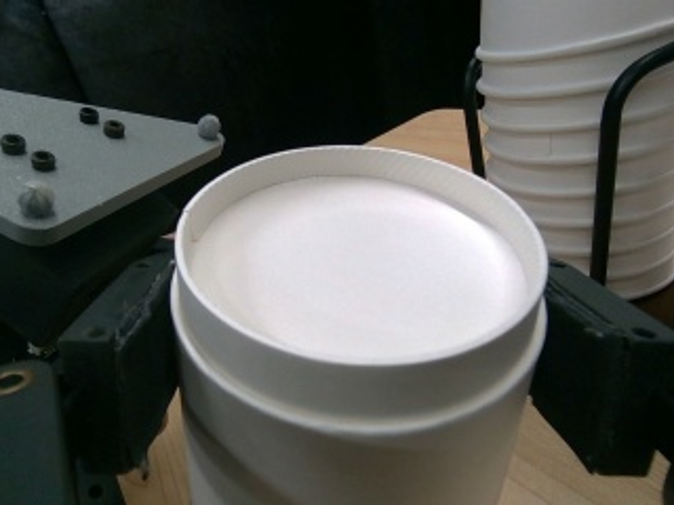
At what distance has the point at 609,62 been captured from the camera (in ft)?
0.577

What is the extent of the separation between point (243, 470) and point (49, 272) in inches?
2.18

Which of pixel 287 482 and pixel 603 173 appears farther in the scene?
pixel 603 173

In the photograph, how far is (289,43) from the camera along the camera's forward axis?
119.6cm

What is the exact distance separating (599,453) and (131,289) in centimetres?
7.9

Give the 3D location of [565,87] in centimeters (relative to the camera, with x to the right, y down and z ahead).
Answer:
(8.9, -6.5, 18.4)

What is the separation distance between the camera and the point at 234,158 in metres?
1.214

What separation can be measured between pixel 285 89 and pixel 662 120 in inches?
45.20

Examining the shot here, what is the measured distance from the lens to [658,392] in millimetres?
71

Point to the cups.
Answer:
(354, 261)

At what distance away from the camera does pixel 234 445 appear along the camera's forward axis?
6.6cm

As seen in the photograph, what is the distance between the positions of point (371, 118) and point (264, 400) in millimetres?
1410

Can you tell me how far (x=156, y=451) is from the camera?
0.234 m

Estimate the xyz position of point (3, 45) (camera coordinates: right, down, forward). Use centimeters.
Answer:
(-68.4, -42.6, 88.3)

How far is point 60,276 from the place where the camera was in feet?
0.286

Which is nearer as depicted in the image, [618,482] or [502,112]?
[618,482]

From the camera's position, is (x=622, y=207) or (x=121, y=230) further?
(x=622, y=207)

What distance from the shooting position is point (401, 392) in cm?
5.8
